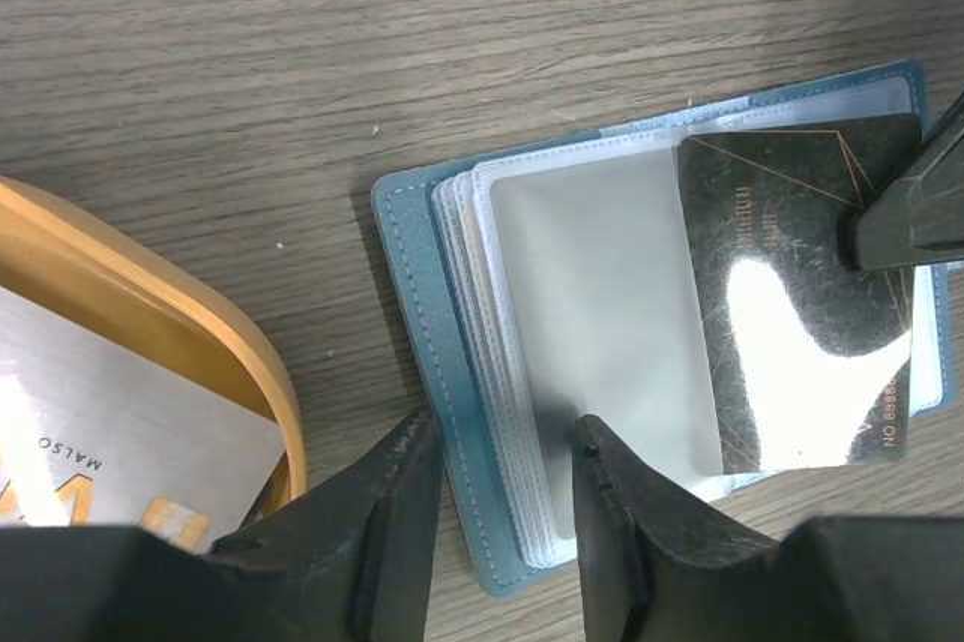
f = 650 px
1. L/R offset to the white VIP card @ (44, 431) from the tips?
left: 8.2 centimeters
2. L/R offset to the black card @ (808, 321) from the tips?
right: 7.5 centimeters
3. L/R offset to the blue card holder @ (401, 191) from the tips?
left: 2.2 centimeters
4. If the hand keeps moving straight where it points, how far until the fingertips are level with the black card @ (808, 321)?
2.5 centimeters
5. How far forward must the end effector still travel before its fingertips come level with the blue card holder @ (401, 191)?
3.4 centimeters
